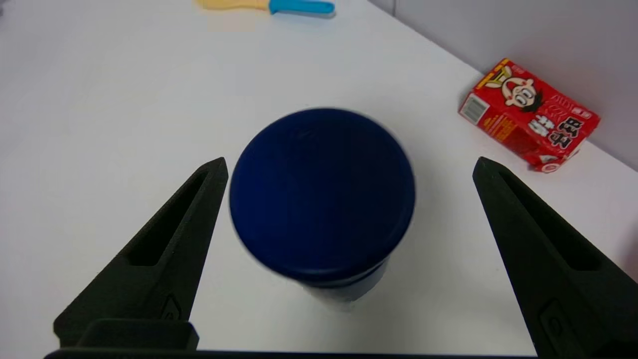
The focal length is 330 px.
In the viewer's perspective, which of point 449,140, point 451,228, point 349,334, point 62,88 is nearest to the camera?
point 349,334

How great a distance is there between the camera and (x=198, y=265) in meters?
0.10

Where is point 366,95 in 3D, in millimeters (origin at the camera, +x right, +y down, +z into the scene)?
(46, -91, 338)

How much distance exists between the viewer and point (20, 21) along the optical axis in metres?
0.43

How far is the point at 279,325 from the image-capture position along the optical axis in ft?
0.81

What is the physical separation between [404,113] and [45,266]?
14.00 inches

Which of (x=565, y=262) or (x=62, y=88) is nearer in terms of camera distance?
(x=565, y=262)

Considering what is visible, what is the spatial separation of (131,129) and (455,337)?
355mm

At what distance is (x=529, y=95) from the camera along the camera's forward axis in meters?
0.27

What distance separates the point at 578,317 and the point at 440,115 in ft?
0.90

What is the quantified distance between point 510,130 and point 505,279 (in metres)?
0.12

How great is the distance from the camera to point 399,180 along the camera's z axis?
0.10 meters

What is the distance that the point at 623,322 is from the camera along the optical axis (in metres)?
0.07

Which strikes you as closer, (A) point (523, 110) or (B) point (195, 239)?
(B) point (195, 239)

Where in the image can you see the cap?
[321,195]

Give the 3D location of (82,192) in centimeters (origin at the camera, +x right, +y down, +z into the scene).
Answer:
(-22.8, 0.8, 30.8)

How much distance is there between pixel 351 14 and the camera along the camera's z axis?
394 mm

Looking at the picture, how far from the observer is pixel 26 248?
287mm

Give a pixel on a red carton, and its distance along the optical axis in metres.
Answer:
(529, 117), 0.263 metres
